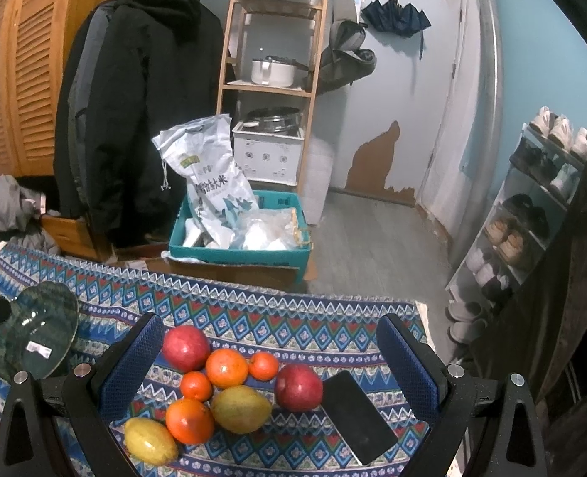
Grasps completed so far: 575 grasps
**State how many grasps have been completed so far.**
575 grasps

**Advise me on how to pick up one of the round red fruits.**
Close the gripper gently around its middle so that it doesn't bruise or roll away.

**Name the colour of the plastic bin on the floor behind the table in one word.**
Teal

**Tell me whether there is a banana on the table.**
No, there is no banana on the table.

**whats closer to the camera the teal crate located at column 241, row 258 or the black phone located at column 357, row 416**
the black phone

